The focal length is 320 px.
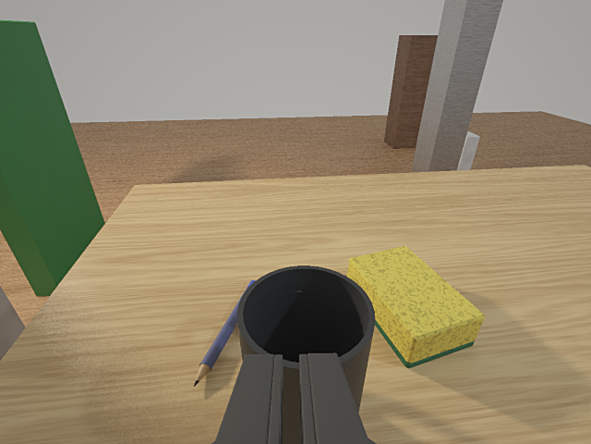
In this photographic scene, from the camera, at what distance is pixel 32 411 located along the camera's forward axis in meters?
0.231

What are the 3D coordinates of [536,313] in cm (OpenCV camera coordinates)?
(23.6, 8.9, 31.3)

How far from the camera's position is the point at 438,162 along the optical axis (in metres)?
1.698

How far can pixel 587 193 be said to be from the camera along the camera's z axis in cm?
54.9

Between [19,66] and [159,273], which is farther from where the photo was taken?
[19,66]

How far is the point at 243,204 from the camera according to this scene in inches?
20.08

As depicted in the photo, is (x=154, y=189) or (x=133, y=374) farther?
(x=154, y=189)

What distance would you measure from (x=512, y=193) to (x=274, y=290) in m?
0.531

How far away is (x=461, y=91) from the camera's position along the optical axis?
4.996 ft

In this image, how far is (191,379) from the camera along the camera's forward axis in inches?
9.92

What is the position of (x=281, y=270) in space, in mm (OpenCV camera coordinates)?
(-9, 29, 192)

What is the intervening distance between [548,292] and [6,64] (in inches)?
69.55

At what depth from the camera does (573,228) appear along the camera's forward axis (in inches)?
17.69

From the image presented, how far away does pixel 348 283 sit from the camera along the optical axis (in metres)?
0.183

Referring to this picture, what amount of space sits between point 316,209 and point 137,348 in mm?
306

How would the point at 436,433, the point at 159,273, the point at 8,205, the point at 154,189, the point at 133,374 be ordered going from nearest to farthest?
the point at 436,433, the point at 133,374, the point at 159,273, the point at 154,189, the point at 8,205

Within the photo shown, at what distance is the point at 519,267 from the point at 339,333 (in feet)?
0.944
